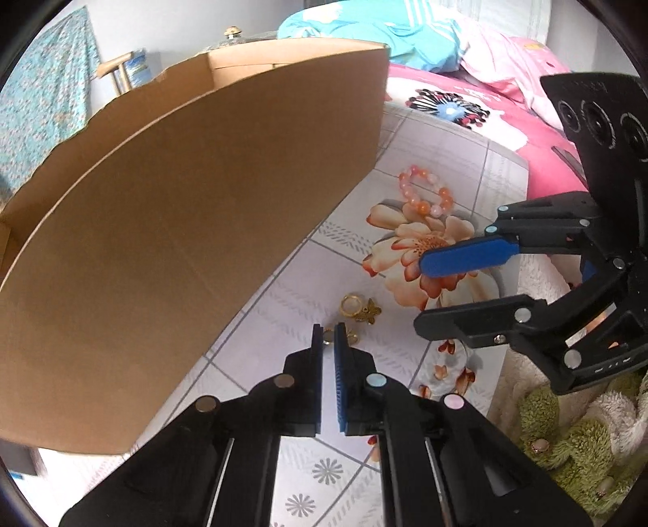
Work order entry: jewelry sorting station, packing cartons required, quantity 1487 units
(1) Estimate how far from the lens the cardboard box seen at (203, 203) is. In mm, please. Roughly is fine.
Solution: 76
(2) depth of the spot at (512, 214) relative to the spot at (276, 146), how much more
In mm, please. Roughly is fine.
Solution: 31
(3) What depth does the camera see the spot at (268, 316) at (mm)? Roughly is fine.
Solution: 139
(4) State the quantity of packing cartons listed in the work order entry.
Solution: The work order lists 1487 units.
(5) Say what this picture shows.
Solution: A black robotic gripper reaches over a floral-patterned tabletop holding a beaded bracelet and small gold-coloured jewelry, next to a curved piece of brown cardboard.
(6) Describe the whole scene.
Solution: Black gripper fingers point toward small gold-coloured jewelry on a pale surface printed with flowers and tile-like lines, where a pink and orange beaded bracelet also lies. A large brown cardboard piece curves across the left, and another black robotic arm with blue parts comes in from the right. Bright pink and blue fabrics are in the background, and a green fuzzy item sits at the lower right.
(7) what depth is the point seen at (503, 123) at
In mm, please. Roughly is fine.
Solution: 242
